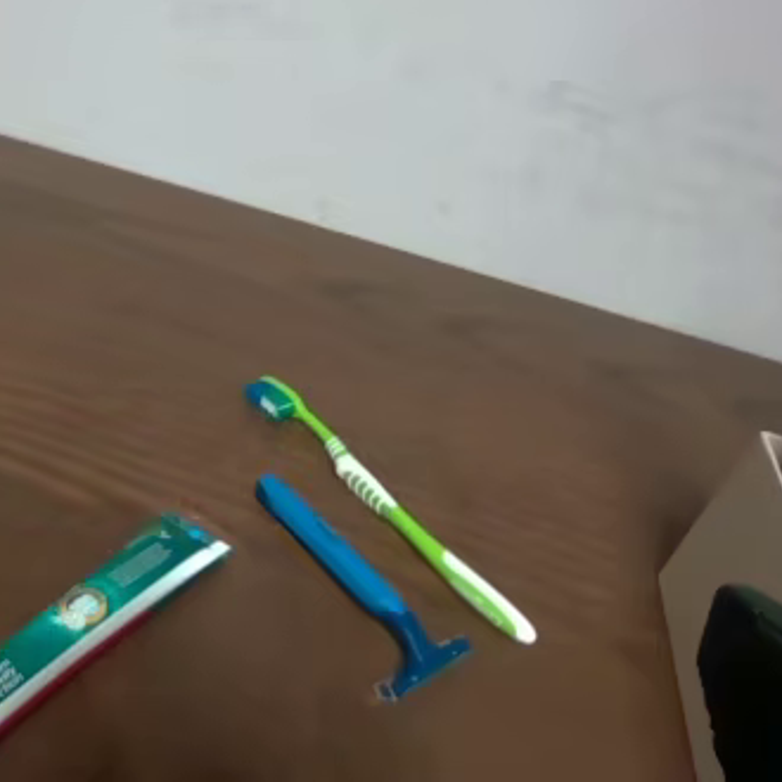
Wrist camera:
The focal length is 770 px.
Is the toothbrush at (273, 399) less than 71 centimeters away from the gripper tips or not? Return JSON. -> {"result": true}
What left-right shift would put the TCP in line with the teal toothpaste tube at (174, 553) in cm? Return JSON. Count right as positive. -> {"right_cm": -5.6}
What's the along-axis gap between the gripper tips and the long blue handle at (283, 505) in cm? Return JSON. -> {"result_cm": 20.2}
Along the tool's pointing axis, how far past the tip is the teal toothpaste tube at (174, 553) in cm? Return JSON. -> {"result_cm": 16.2}
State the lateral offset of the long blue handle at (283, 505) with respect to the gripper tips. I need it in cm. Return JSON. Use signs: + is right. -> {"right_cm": -1.6}
